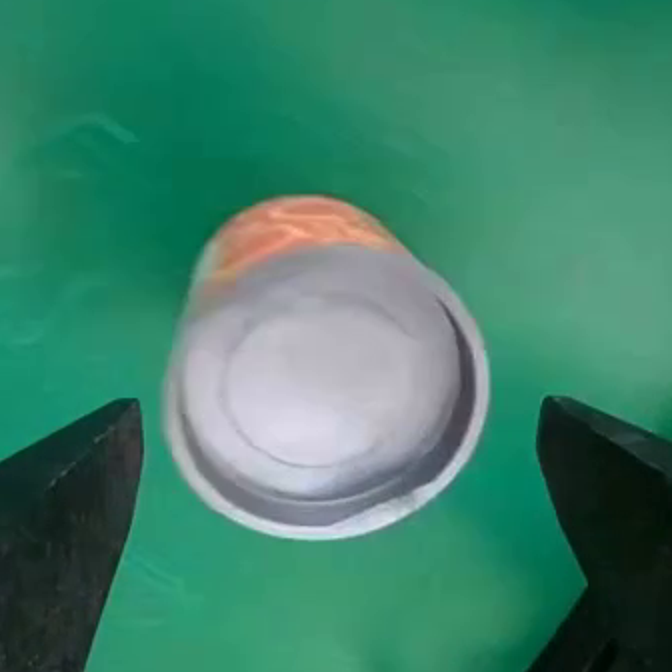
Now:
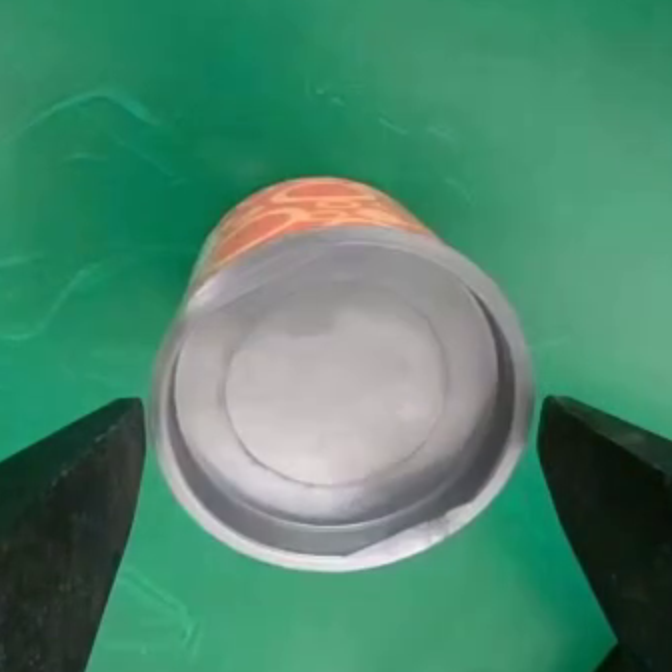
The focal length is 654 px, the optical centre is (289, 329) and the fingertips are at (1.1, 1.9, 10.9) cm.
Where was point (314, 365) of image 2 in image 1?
[302, 363]
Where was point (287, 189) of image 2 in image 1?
[280, 206]
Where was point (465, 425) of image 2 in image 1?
[431, 413]
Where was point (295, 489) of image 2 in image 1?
[285, 469]
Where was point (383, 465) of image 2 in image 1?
[361, 448]
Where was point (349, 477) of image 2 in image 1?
[331, 458]
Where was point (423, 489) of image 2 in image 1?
[394, 469]
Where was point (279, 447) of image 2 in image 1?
[271, 433]
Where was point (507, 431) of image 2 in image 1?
[468, 417]
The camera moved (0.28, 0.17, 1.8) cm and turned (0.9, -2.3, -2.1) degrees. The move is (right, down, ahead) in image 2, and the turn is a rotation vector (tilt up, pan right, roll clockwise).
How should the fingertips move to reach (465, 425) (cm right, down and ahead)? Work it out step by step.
Match in image 1: (431, 413)
Lens distortion: small
Without the rotation = (431, 413) rotated by (-0.9, 2.3, 2.1) degrees = (456, 430)
Disparity in x = 456 - 465 = -9 px, too small to triangulate
Depth by eye ≈ 11.6 cm
Right of the camera = (x - centre x) · depth / focal length = (465 - 289) · 11.6 / 654 = 3.1 cm
Down from the camera = (y - centre y) · depth / focal length = (425 - 329) · 11.6 / 654 = 1.7 cm
Offset = (right, down, depth) - fingertips = (3.1, 1.7, 11.6) - (1.1, 1.9, 10.9) = (2.0, -0.2, 0.7) cm
Between the fingers? maybe
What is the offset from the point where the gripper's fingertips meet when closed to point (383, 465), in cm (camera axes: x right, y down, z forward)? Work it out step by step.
Match in image 1: (361, 448)
Lens distortion: small
Without the rotation = (361, 448) rotated by (-0.9, 2.3, 2.1) degrees = (383, 462)
Disparity in y = 462 - 465 = -3 px, too small to triangulate
Depth by eye ≈ 11.9 cm
Right of the camera = (x - centre x) · depth / focal length = (383 - 289) · 11.9 / 654 = 1.7 cm
Down from the camera = (y - centre y) · depth / focal length = (465 - 329) · 11.9 / 654 = 2.5 cm
Offset = (right, down, depth) - fingertips = (1.7, 2.5, 11.9) - (1.1, 1.9, 10.9) = (0.6, 0.6, 1.0) cm
Between the fingers? maybe
